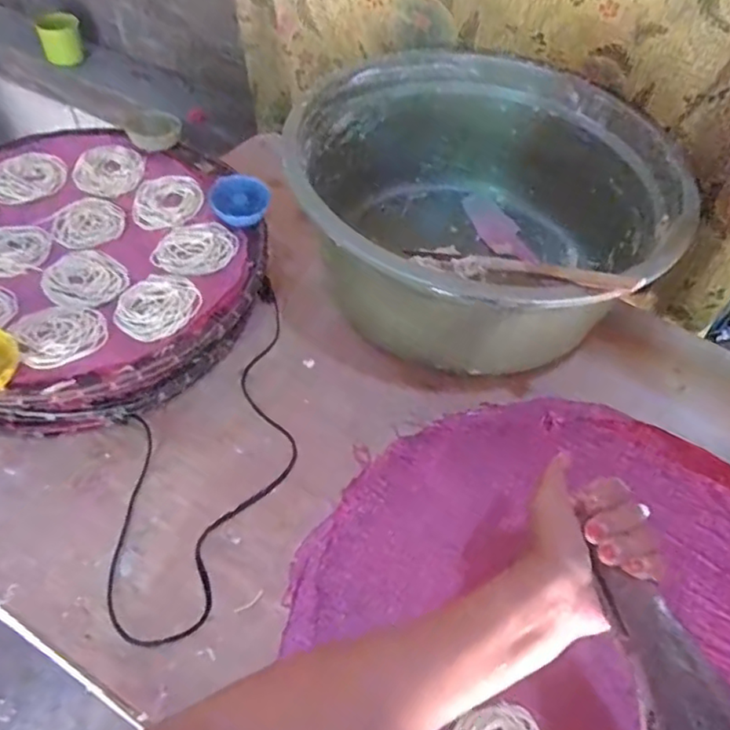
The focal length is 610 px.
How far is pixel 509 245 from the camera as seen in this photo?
80.0 centimetres

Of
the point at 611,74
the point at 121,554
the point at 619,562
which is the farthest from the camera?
the point at 611,74

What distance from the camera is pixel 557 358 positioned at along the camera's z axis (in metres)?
0.67

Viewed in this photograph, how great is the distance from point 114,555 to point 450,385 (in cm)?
35.0

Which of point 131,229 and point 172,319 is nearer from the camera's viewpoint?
point 172,319

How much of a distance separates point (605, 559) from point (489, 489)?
18.2 cm

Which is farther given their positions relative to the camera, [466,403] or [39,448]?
[466,403]

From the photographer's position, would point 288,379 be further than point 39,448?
Yes

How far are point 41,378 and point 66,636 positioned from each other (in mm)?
205

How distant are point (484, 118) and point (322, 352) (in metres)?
0.40

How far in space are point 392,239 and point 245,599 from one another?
45.9cm

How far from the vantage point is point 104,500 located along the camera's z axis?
0.54m

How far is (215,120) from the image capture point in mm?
1252

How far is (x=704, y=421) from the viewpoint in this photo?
2.171 feet

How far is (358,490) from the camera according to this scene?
56.3 centimetres

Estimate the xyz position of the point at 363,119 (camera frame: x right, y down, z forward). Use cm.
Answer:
(-0.2, -30.1, 75.4)

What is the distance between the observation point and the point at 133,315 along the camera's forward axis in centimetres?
56.1

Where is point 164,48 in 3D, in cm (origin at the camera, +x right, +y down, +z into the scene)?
(-37.7, -59.7, 116.6)

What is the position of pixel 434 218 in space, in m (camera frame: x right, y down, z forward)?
(0.092, -0.192, 0.804)

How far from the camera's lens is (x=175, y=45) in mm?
1158

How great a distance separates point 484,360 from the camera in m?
0.64

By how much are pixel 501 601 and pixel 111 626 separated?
304mm

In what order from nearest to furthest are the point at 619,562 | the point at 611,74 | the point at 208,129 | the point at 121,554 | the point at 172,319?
the point at 619,562 → the point at 121,554 → the point at 172,319 → the point at 611,74 → the point at 208,129
